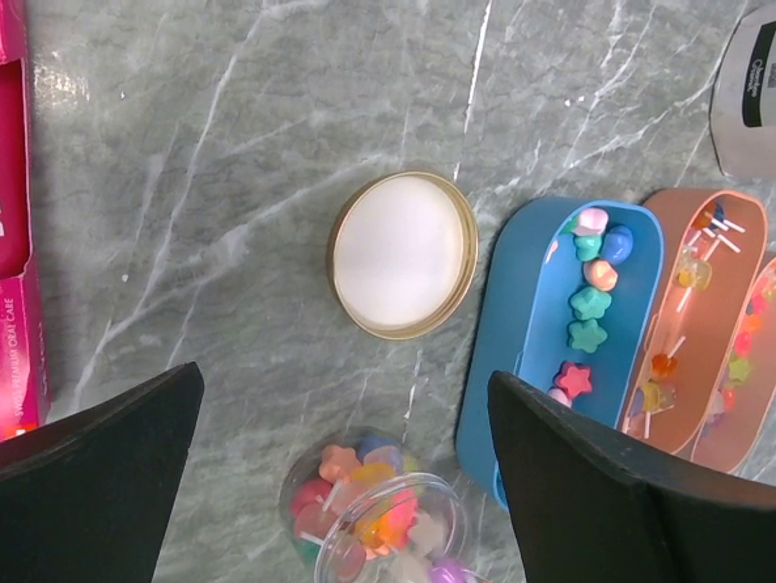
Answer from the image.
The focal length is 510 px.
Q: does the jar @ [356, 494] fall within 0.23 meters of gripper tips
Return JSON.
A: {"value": true}
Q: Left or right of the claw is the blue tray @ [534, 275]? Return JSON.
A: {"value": "right"}
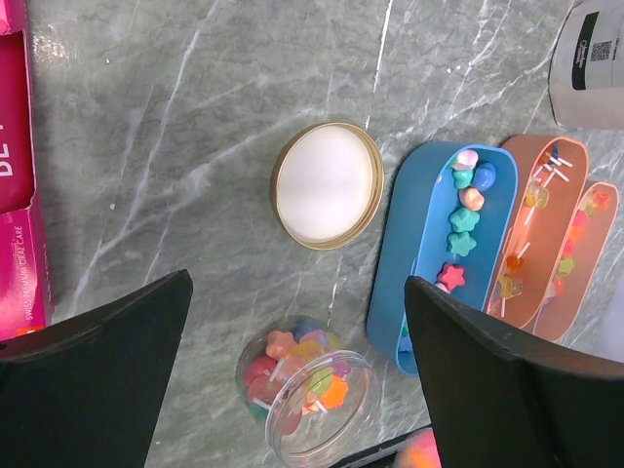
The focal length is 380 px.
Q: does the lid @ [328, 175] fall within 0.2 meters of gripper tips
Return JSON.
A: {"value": true}
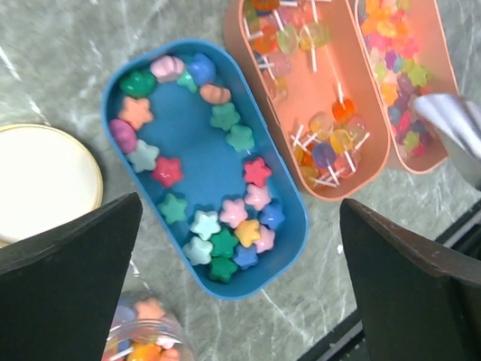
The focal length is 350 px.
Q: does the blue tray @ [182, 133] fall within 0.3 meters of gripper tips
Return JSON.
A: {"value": true}
